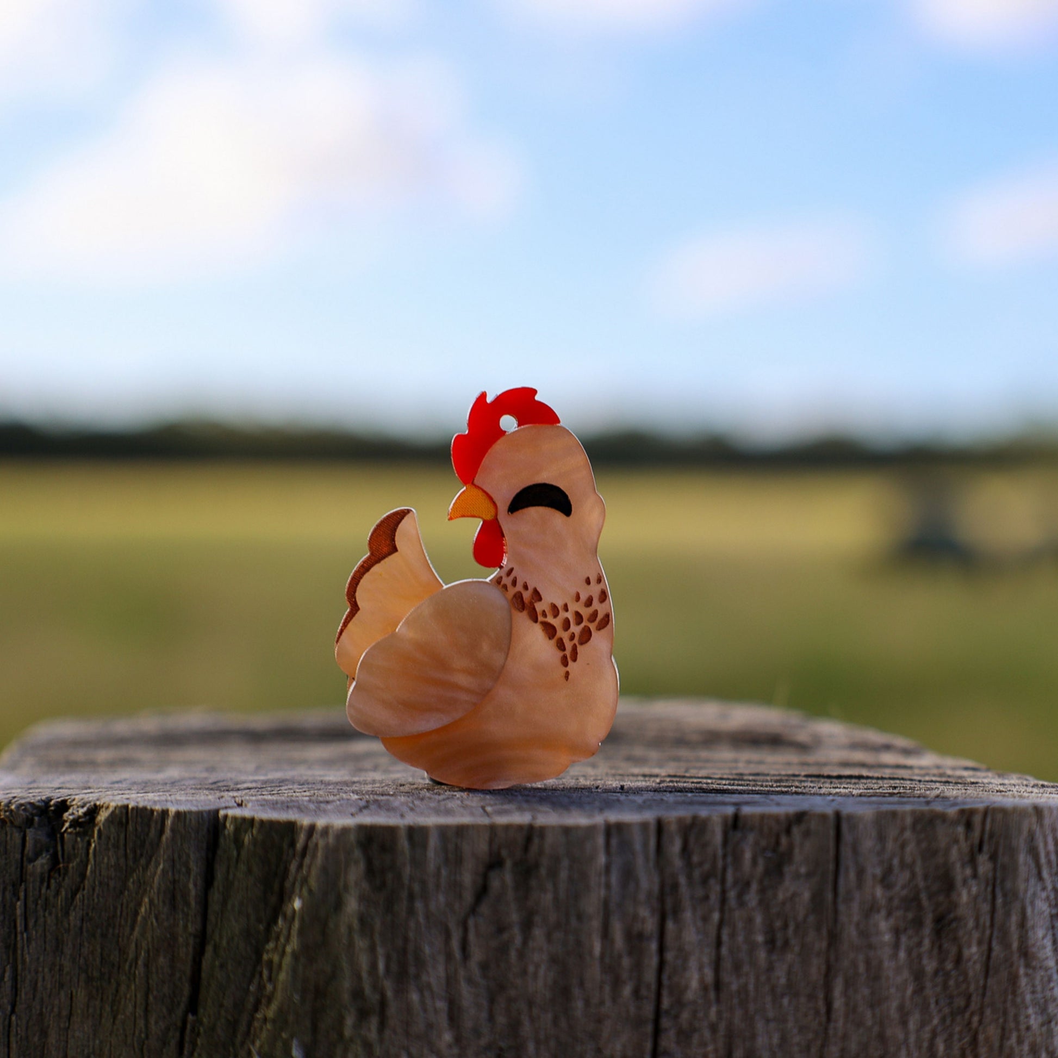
[request] Determine the length of the red comb. Use inches.
[reply] 0.6 inches
[request] Which object, the tail feather or the acrylic hen charm, has the longer longest side?
[reply] the acrylic hen charm
[request] Tell me how wide the acrylic hen charm is. Use inches.
[reply] 1.5 inches
